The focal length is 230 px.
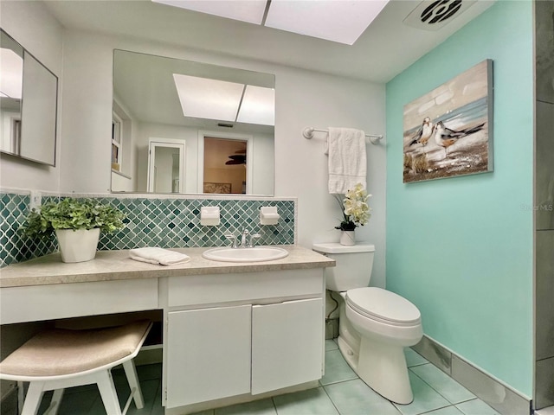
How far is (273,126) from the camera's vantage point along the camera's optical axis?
5.75 ft

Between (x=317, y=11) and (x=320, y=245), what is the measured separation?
4.58 feet

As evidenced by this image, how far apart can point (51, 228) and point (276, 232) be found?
125cm

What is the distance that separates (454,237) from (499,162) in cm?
49

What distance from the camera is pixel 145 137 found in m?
1.53

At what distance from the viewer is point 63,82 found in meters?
1.43

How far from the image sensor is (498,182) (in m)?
1.22

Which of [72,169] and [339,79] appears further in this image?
[339,79]

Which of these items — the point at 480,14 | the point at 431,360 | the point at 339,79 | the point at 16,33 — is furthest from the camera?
the point at 339,79

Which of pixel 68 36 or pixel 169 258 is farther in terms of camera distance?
pixel 68 36

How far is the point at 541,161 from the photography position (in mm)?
1086

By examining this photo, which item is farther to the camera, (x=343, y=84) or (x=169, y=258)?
(x=343, y=84)

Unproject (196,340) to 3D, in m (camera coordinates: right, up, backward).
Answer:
(-0.37, -0.62, -1.10)

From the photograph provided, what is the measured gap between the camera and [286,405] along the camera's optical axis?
1236 mm

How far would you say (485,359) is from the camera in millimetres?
1284

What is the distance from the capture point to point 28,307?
91 cm

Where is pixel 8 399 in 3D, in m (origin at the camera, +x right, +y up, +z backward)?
(-1.21, -0.86, -1.06)

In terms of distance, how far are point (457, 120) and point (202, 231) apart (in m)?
1.73

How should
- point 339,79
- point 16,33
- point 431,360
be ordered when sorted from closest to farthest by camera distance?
point 16,33, point 431,360, point 339,79

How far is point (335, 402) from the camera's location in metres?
1.26

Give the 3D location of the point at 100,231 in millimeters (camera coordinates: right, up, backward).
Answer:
(-965, -130, -1286)

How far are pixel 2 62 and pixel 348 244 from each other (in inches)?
81.0

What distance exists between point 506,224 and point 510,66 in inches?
31.1
